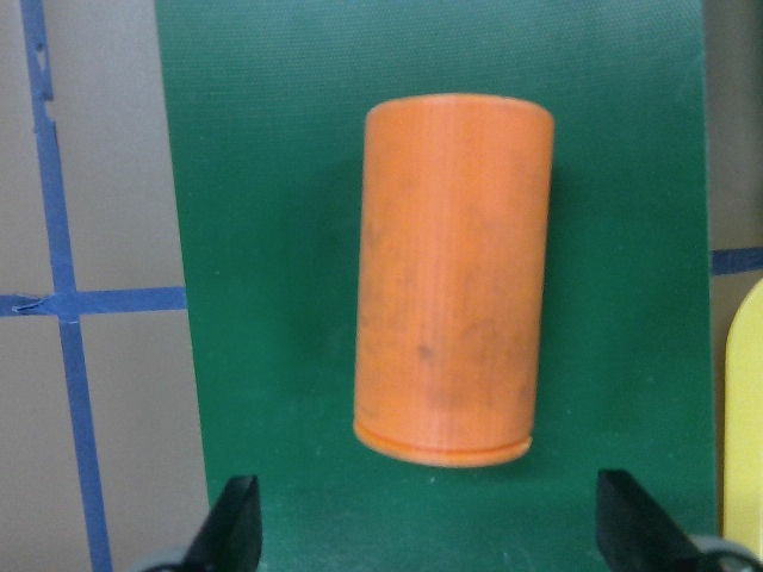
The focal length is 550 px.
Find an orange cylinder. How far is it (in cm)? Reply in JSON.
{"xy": [457, 166], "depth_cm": 12.1}
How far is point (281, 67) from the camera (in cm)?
15.5
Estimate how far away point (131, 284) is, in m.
0.240
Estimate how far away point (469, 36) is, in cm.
15.1
